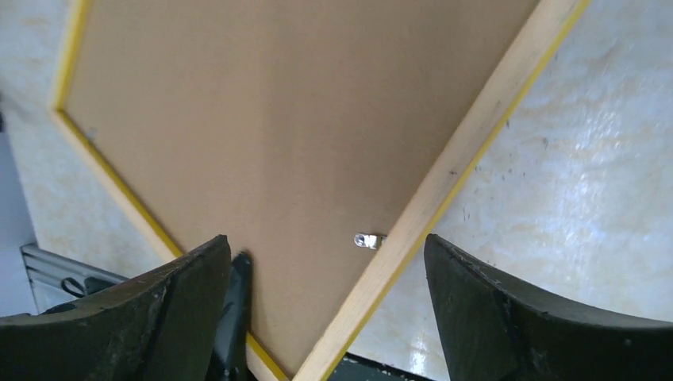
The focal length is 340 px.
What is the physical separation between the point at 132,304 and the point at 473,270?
0.294 feet

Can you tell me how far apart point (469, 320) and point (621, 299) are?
242 millimetres

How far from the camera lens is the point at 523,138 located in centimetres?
25.8

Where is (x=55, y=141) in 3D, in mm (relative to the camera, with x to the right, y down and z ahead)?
(-436, -79, 524)

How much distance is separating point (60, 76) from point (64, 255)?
32.0 cm

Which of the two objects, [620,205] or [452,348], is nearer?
[452,348]

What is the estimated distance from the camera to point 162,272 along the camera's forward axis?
98mm

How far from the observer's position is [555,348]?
2.42 inches

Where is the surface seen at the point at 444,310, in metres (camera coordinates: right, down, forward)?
(0.038, 0.042, 0.122)

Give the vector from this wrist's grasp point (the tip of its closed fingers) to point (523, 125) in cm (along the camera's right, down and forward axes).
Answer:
(14.4, -7.1, 10.7)

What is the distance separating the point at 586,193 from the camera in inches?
9.85

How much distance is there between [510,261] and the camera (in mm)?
286

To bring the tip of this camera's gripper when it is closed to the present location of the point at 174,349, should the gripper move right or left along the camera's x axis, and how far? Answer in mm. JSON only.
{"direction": "left", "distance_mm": 41}

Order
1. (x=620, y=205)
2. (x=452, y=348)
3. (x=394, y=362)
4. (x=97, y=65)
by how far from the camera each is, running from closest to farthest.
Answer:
(x=452, y=348), (x=620, y=205), (x=394, y=362), (x=97, y=65)

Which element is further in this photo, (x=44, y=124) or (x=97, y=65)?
(x=44, y=124)

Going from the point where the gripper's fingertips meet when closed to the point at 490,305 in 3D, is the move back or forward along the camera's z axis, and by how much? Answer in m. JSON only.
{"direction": "back", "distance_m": 0.062}

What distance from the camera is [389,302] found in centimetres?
34.6

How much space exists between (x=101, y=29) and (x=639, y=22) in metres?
0.52

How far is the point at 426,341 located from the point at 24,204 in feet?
2.52

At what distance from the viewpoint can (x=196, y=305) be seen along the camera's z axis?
108 mm

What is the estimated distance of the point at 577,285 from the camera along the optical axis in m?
0.27

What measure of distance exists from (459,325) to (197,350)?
0.08m

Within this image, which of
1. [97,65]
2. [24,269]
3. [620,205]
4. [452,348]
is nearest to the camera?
[452,348]

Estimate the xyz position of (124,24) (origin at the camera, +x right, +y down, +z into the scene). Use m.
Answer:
(-0.243, -0.193, 0.388)

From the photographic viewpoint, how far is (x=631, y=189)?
0.781ft

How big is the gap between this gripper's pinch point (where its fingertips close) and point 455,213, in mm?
180

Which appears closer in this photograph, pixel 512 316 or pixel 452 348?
pixel 512 316
